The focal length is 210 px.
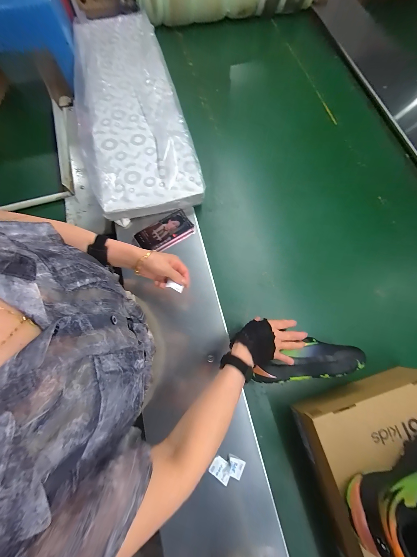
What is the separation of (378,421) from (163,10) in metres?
1.547

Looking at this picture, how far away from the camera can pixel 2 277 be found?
6.82 inches

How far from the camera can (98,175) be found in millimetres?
585

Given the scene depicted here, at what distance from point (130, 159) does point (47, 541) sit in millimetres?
729

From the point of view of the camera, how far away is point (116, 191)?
58.2 centimetres

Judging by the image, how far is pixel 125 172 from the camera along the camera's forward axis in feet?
1.999

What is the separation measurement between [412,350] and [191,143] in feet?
2.803

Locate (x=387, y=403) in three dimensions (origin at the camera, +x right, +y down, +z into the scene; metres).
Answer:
(0.355, 0.247, 0.409)

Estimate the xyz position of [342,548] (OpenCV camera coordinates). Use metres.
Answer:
(0.256, 0.517, 0.397)

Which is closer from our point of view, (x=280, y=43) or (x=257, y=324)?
(x=257, y=324)

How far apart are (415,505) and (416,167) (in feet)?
3.052

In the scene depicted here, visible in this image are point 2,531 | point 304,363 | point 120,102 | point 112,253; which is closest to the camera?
point 2,531

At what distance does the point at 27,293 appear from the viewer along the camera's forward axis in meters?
0.180

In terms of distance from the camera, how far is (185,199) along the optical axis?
59.3 cm

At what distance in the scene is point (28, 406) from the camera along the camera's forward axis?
15.7cm

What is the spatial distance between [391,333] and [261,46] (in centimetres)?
120.6

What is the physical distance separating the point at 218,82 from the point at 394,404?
124.8cm

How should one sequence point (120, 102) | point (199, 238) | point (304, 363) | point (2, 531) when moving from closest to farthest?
point (2, 531) → point (304, 363) → point (199, 238) → point (120, 102)

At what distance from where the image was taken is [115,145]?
63.4 centimetres

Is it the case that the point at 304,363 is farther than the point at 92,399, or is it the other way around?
the point at 304,363

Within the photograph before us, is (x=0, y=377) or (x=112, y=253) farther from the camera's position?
(x=112, y=253)

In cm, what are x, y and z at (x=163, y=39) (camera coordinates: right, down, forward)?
(-19.0, -101.9, 88.2)

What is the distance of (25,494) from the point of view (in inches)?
5.08
